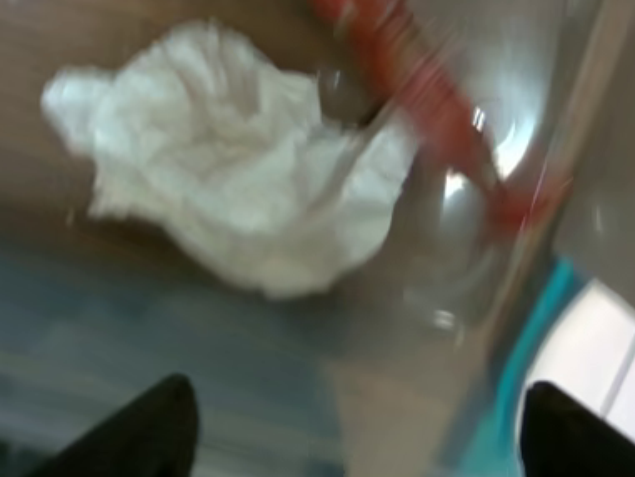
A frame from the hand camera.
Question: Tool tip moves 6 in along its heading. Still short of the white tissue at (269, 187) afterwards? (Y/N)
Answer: N

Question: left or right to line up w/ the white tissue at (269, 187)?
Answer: left

